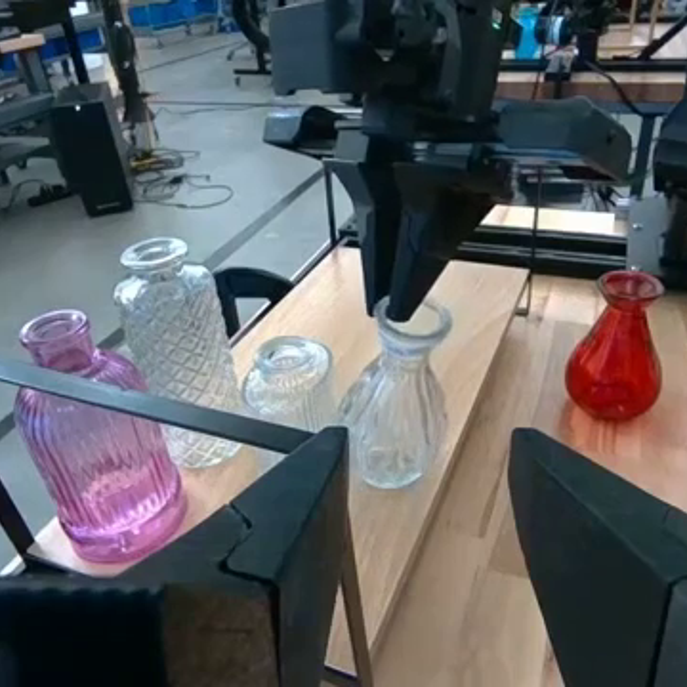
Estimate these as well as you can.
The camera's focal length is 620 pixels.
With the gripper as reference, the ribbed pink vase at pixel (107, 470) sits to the left.
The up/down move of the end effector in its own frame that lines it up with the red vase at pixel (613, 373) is 11 cm down.
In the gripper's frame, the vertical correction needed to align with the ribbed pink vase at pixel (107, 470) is 10 cm down.
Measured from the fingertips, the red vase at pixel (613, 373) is 37 cm away.
